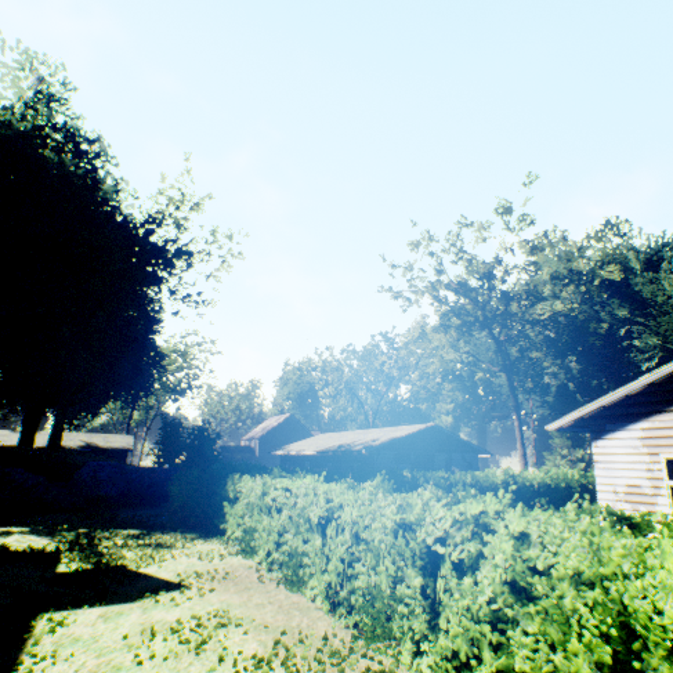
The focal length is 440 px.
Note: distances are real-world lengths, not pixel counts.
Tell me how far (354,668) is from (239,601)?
12.8ft

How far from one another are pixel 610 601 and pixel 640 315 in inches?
2595

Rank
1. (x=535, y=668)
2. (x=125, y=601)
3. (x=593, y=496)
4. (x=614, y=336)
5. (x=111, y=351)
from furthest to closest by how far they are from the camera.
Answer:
(x=614, y=336)
(x=111, y=351)
(x=593, y=496)
(x=125, y=601)
(x=535, y=668)

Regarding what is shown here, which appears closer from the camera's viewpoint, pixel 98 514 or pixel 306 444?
pixel 98 514

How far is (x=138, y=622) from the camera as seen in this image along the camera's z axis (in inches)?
320

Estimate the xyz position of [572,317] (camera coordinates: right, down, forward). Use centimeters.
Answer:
(3641, -281, 6565)

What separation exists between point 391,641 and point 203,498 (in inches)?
535

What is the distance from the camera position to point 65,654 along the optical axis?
6783 mm

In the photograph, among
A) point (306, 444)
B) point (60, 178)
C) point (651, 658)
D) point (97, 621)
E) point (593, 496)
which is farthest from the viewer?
point (306, 444)

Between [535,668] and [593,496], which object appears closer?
[535,668]

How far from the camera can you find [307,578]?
994 cm

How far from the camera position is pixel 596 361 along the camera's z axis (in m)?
61.3

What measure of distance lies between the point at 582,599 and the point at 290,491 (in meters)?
8.89

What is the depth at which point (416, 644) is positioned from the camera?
672 centimetres

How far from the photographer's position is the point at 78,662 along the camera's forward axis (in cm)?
651

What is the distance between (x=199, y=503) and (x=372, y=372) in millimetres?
42999

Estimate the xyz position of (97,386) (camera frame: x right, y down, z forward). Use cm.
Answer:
(-3150, 677, 6085)

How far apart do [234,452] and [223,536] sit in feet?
193

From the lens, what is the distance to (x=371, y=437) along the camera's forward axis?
121ft

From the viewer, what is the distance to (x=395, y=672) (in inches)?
236

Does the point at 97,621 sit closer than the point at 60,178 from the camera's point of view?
Yes

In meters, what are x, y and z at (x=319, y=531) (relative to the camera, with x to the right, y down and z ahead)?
(-0.33, 4.34, 9.77)

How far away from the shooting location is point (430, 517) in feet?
21.7
